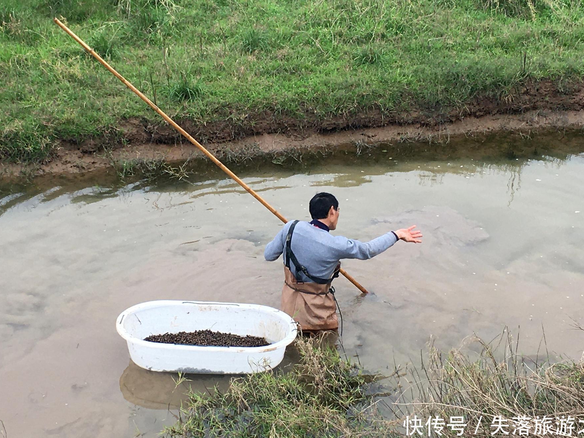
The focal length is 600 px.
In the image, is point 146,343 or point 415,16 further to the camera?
point 415,16

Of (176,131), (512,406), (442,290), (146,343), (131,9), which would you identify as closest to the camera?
(512,406)

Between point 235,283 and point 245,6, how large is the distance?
574cm

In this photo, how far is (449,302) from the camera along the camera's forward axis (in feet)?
16.9

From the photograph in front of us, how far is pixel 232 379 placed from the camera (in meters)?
3.94

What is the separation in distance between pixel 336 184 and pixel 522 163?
242 centimetres

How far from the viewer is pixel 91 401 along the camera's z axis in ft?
13.8

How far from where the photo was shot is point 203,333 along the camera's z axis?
181 inches

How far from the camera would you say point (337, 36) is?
8.94 m

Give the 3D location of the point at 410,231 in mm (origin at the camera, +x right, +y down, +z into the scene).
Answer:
(848, 90, 4279)

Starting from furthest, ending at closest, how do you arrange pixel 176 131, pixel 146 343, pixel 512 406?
pixel 176 131 → pixel 146 343 → pixel 512 406

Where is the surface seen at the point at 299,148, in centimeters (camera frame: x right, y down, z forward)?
(10, -92, 783)

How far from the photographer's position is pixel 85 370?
4473mm

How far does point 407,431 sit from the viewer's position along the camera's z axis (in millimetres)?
3400

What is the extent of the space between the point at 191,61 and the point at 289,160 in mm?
2169

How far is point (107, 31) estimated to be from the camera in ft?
29.1

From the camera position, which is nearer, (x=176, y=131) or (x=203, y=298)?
(x=203, y=298)

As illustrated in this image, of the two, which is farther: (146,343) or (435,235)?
(435,235)

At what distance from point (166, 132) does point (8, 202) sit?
2.05 meters

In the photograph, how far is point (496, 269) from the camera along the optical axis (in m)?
5.55

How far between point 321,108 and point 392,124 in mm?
1007

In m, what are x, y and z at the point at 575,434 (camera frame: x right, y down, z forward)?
(1.45, 1.10, 3.04)

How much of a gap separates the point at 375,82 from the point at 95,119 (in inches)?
147
